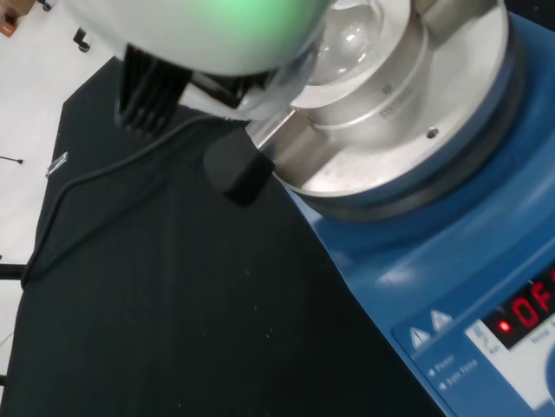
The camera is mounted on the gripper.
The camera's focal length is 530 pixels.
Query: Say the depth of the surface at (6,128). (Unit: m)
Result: It's roughly 2.594 meters from the lens.
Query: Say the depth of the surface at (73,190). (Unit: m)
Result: It's roughly 0.638 meters from the lens.
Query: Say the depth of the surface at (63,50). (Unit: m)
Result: It's roughly 2.599 meters from the lens.
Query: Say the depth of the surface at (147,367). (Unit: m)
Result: It's roughly 0.413 meters from the lens.
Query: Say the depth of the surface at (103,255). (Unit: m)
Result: It's roughly 0.530 meters from the lens.
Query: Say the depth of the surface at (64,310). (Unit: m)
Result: It's roughly 0.527 meters from the lens.
